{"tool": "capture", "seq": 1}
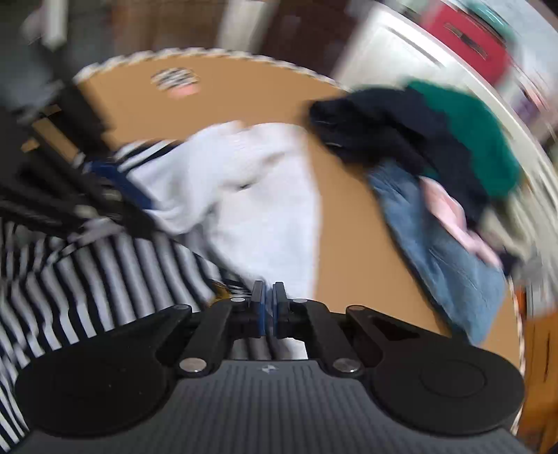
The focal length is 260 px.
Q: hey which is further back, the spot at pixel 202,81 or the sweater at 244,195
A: the spot at pixel 202,81
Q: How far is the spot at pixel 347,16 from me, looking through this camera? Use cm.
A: about 121.2 cm
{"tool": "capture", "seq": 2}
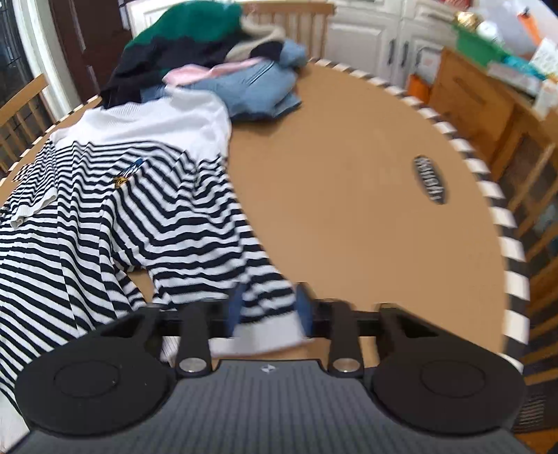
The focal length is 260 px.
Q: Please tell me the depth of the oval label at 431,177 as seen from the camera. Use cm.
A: about 27.3 cm
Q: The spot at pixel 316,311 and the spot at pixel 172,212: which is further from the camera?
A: the spot at pixel 172,212
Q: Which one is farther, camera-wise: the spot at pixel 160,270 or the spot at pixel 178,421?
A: the spot at pixel 160,270
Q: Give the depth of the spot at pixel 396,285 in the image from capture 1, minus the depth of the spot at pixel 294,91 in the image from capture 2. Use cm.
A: -17.6 cm
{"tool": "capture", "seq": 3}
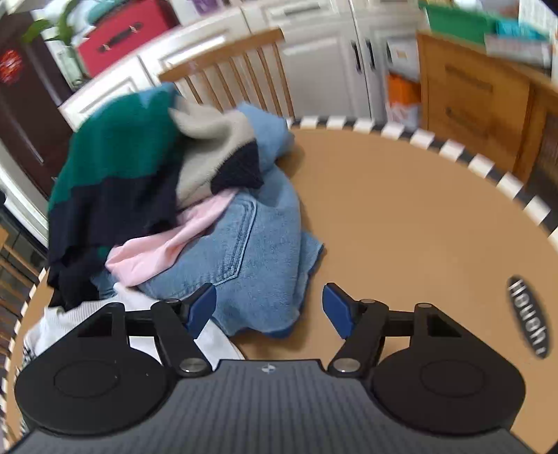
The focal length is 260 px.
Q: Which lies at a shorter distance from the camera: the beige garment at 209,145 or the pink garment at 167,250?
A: the pink garment
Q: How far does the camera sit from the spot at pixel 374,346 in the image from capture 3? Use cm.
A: about 6.4 cm
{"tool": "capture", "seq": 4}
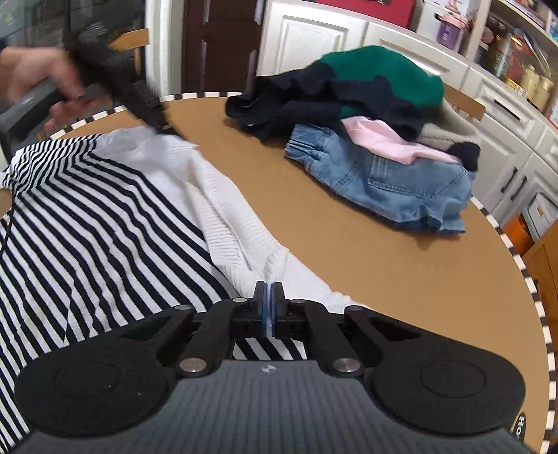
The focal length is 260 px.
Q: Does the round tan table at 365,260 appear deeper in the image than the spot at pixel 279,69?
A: no
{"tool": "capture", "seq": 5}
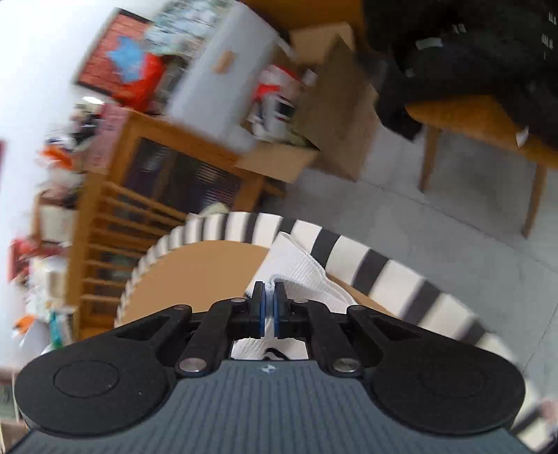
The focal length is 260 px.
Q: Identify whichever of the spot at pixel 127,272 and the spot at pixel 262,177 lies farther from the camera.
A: the spot at pixel 262,177
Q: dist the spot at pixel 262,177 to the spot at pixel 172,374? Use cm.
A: about 99.6 cm
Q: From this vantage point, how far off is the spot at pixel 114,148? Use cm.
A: about 61.8 cm
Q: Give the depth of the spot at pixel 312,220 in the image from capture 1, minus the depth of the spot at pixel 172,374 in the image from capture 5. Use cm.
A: 17.6 cm
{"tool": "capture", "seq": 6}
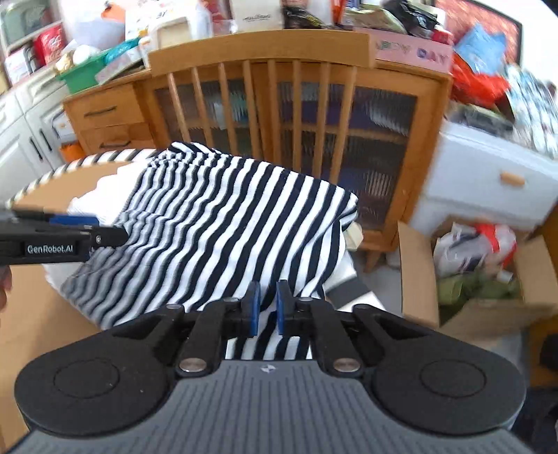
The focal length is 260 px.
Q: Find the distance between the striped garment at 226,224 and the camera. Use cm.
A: about 20.8 cm
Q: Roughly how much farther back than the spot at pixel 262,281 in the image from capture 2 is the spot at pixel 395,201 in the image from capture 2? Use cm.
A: about 6.4 cm
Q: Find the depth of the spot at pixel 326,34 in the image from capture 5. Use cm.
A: about 74.0 cm
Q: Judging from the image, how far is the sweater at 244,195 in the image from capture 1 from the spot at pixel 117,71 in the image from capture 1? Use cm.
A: about 27.0 cm
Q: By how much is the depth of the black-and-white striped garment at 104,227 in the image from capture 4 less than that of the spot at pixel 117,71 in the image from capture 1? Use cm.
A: 5.8 cm
